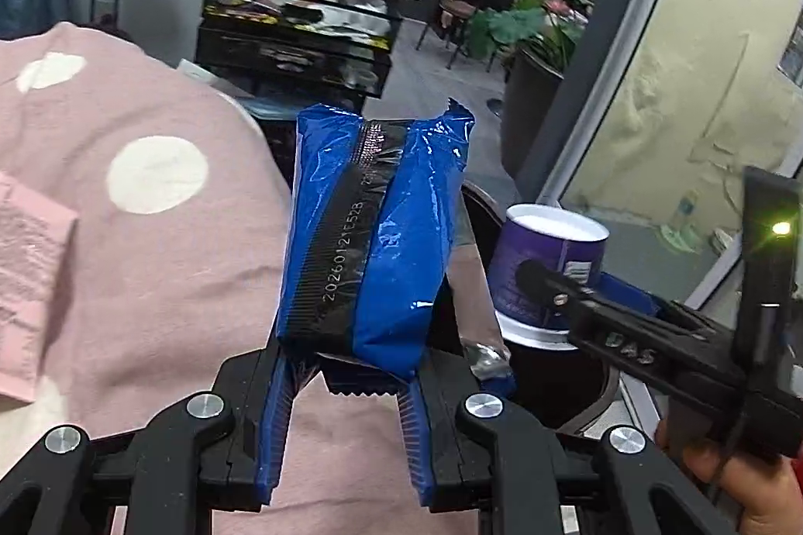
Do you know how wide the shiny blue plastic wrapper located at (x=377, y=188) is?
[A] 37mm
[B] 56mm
A
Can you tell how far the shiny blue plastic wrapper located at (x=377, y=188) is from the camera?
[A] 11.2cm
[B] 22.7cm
A
